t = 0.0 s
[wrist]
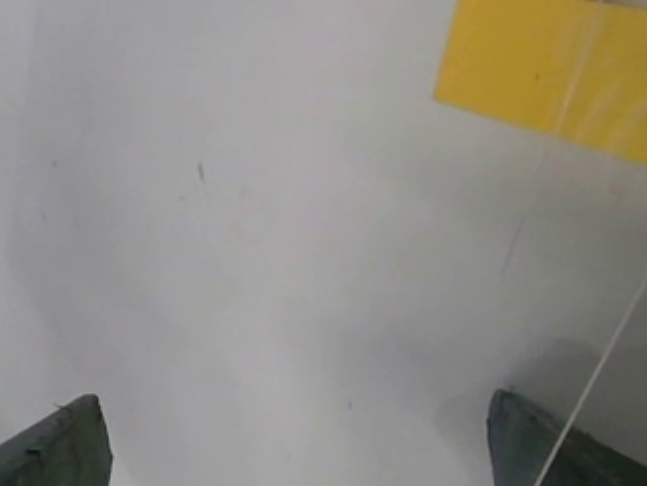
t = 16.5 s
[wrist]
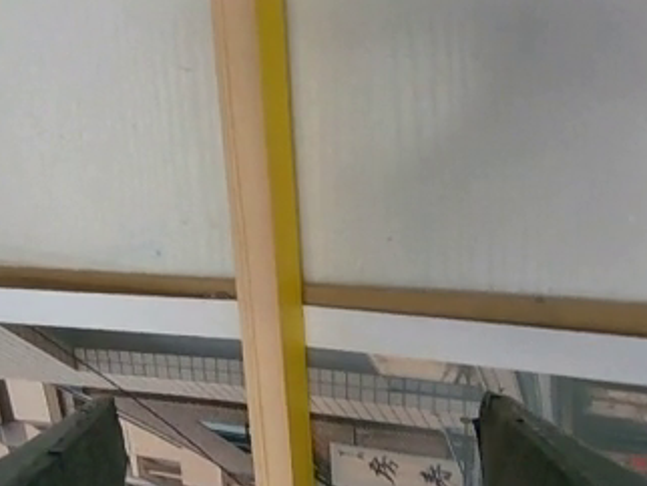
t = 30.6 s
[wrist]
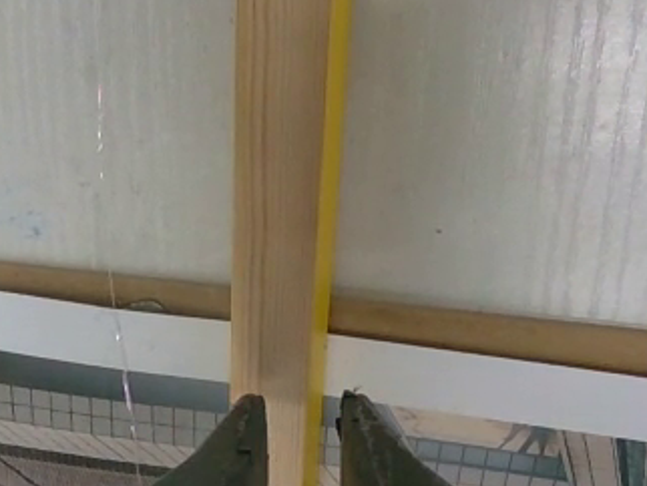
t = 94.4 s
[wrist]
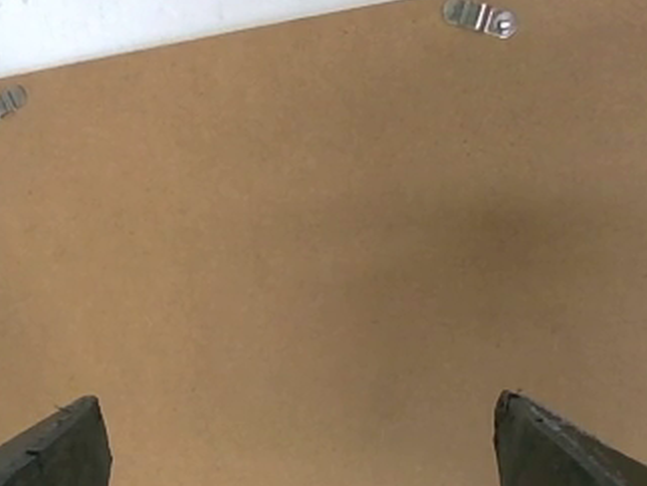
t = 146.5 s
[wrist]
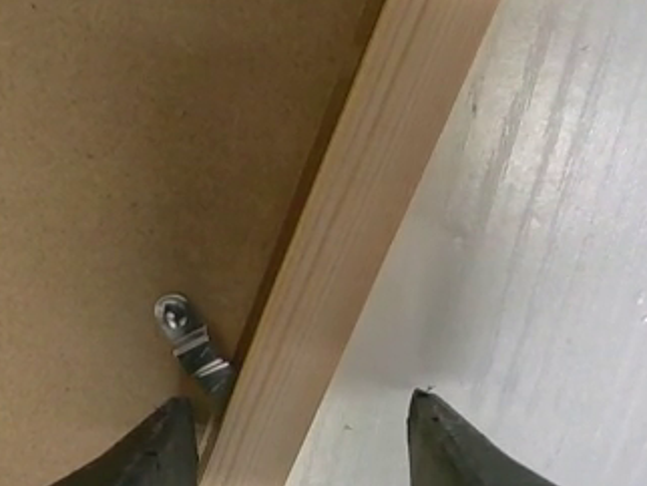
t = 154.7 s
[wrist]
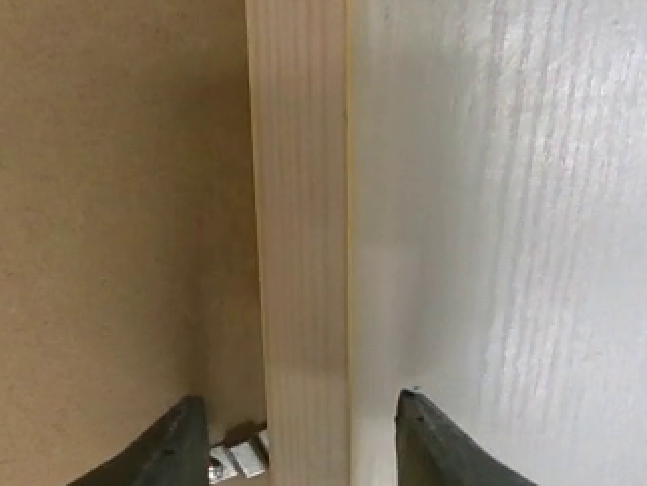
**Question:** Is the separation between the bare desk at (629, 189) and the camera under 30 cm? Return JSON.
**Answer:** {"value": true}

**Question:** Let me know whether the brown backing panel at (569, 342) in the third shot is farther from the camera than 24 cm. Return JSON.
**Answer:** {"value": false}

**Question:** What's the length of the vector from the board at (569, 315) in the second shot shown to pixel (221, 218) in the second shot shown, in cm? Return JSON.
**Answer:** {"value_cm": 12.2}

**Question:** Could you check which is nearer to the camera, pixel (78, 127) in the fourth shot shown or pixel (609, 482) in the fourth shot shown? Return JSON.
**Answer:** {"value": "pixel (609, 482) in the fourth shot shown"}

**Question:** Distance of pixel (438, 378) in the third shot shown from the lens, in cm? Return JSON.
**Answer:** {"value_cm": 17.3}

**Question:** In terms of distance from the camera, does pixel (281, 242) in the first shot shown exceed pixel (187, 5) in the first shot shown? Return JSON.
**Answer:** {"value": false}

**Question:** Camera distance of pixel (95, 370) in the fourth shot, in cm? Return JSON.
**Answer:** {"value_cm": 28.9}

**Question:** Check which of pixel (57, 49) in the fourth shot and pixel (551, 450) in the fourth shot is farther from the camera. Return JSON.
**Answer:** {"value": "pixel (57, 49) in the fourth shot"}

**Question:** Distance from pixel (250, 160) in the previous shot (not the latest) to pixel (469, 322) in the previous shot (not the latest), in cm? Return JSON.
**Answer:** {"value_cm": 5.2}

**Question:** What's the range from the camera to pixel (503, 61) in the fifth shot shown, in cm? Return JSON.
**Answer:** {"value_cm": 13.6}

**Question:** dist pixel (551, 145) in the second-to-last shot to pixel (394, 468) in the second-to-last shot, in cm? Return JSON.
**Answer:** {"value_cm": 7.3}

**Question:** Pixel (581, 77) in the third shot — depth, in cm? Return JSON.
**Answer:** {"value_cm": 15.1}

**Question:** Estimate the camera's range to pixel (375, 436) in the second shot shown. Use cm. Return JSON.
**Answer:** {"value_cm": 27.6}

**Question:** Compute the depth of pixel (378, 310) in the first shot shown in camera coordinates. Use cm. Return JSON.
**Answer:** {"value_cm": 17.8}

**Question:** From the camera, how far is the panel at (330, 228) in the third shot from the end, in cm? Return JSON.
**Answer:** {"value_cm": 25.9}

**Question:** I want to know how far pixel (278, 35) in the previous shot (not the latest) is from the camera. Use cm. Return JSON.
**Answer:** {"value_cm": 13.0}

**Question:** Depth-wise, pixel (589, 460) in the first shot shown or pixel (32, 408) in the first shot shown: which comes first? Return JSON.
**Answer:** {"value": "pixel (589, 460) in the first shot shown"}

